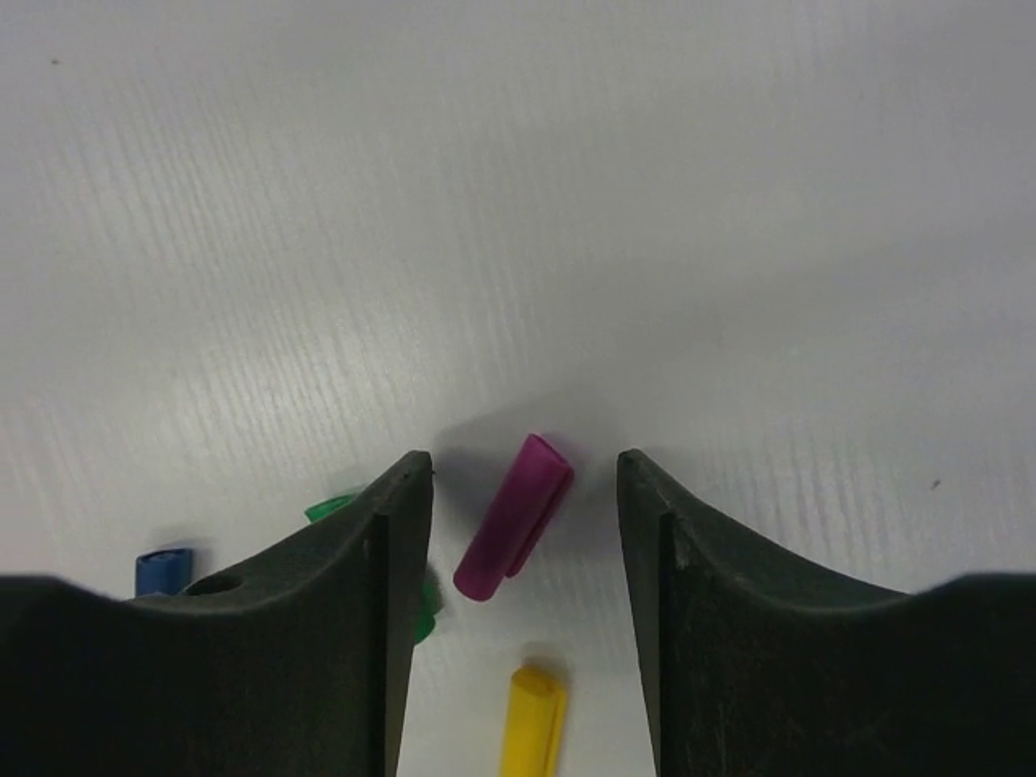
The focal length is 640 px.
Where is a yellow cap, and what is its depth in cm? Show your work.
Location: (538, 703)
Edges: (508, 720), (561, 727)
Size in pixels = sqrt((561 - 508)^2 + (727 - 720)^2) = 53 px
Real size: about 1.4 cm
Distance from the camera = focal length * real size / size in pixels = 640 * 1.4 / 53 = 16.9 cm
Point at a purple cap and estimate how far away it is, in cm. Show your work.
Location: (538, 481)
Edges: (473, 598), (554, 450)
Size in pixels = sqrt((554 - 473)^2 + (598 - 450)^2) = 169 px
Real size: about 4.1 cm
Distance from the camera = focal length * real size / size in pixels = 640 * 4.1 / 169 = 15.5 cm
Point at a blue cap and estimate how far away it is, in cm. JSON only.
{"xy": [164, 570], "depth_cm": 15.6}
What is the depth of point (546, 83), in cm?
13.7
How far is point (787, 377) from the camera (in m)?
0.144
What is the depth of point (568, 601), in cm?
15.8
